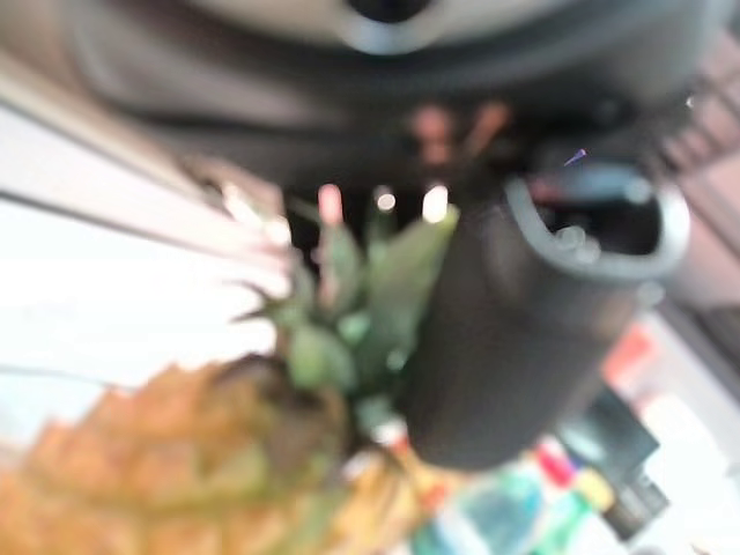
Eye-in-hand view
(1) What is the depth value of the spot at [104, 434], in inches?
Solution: Approx. 2.6 in.
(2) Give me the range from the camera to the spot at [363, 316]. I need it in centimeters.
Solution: Approx. 8.8 cm.
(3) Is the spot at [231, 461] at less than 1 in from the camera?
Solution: No.
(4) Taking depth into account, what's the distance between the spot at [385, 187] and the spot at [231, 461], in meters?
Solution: Approx. 0.064 m.
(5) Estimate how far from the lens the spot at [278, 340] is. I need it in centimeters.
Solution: Approx. 9.2 cm.
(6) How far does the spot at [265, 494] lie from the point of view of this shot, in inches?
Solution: Approx. 2.9 in.
